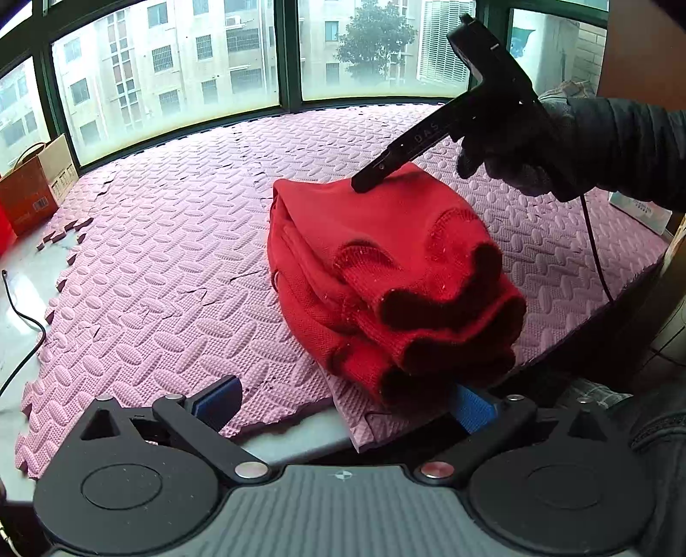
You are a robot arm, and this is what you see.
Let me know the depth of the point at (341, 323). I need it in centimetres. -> Approx. 15.2 centimetres.
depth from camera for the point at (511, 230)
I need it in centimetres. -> Approx. 31.2 centimetres.
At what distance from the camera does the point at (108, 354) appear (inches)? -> Approx. 8.0 inches.
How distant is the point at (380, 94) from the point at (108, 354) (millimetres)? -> Approx. 892 millimetres.
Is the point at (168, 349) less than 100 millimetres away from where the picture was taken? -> No.
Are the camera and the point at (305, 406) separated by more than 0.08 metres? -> Yes.
